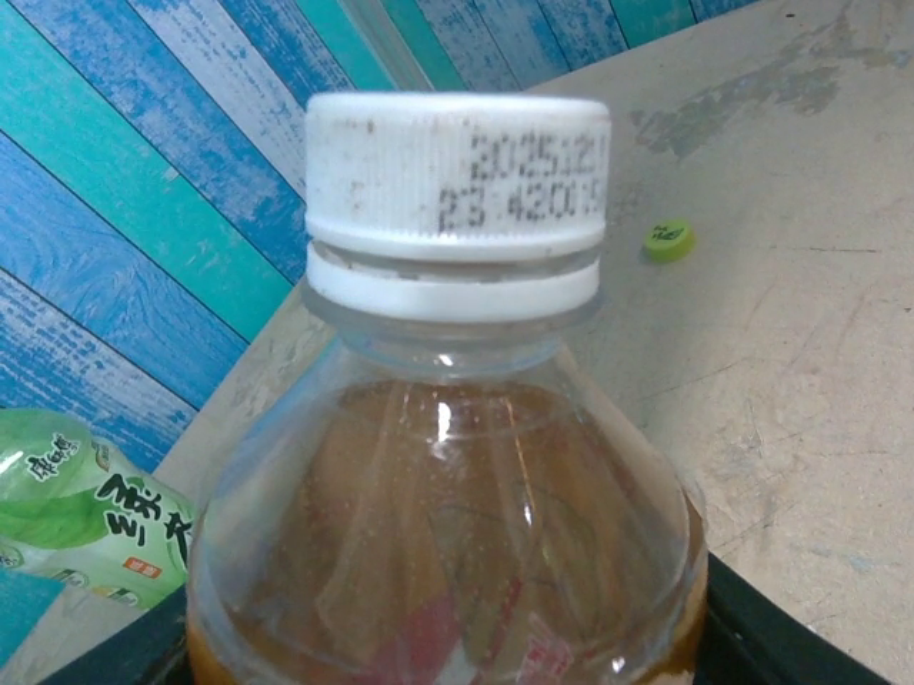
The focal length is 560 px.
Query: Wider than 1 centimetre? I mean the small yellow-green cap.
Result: Yes
